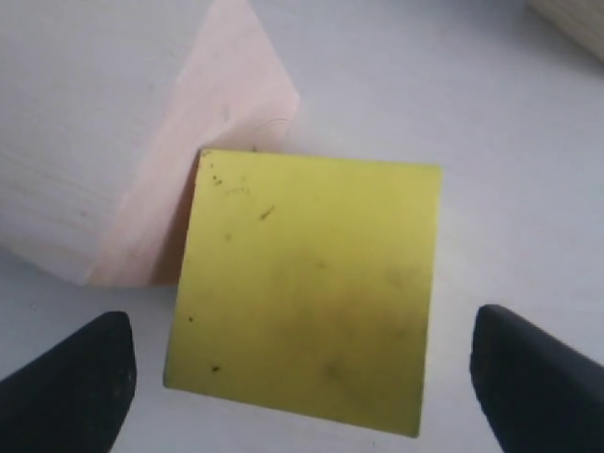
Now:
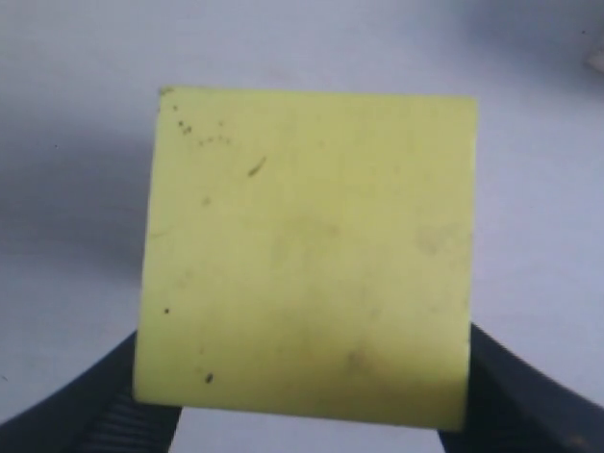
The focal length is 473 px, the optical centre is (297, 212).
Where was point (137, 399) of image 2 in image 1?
moved
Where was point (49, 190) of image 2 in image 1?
out of view
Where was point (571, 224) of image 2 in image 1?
[467, 194]
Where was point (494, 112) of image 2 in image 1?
[413, 35]
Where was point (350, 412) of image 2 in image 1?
on the gripper
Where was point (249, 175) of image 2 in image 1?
moved
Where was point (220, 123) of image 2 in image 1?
moved
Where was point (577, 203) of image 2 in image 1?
[482, 169]
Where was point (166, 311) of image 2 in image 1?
moved
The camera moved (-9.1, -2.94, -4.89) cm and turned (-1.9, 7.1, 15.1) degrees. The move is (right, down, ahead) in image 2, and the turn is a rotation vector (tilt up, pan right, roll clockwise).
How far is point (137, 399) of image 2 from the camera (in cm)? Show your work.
Match in image 1: it moved, so can't triangulate
Depth by eye ≈ 8.3 cm
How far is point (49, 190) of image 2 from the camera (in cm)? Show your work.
Match in image 1: out of view, so can't triangulate
Depth by eye ≈ 25.1 cm
